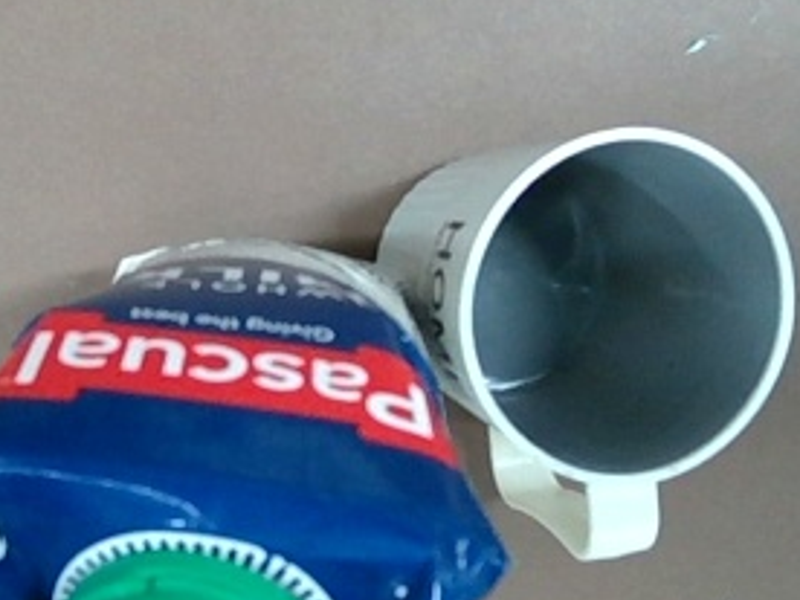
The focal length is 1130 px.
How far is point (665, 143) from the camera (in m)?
0.26
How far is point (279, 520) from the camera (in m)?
0.12
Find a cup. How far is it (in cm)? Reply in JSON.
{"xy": [598, 282], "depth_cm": 34.0}
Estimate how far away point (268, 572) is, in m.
0.12
